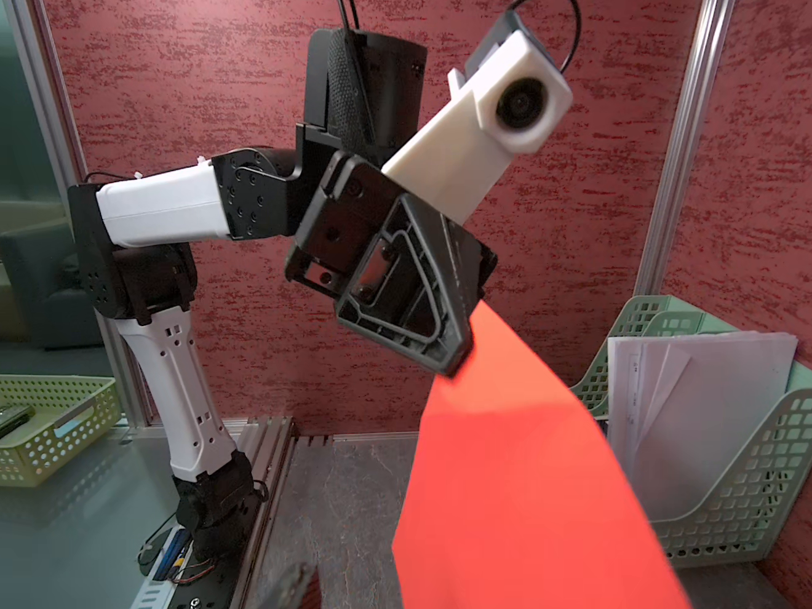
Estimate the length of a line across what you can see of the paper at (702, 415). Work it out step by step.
Actual span ~ 21.8 cm
Edge pixels: (702, 335), (703, 499)
Apparent span = sqrt((703 - 702)**2 + (499 - 335)**2) = 164 px
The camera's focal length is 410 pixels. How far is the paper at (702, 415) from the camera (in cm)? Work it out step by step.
Distance from the camera = focal length * actual span / apparent span = 410 * 21.8 / 164 = 54.5 cm
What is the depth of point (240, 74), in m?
0.65
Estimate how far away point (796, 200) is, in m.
0.55
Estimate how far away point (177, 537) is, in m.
0.60
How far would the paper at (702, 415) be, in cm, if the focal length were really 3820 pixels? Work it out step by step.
Distance from the camera = focal length * actual span / apparent span = 3820 * 21.8 / 164 = 507.8 cm
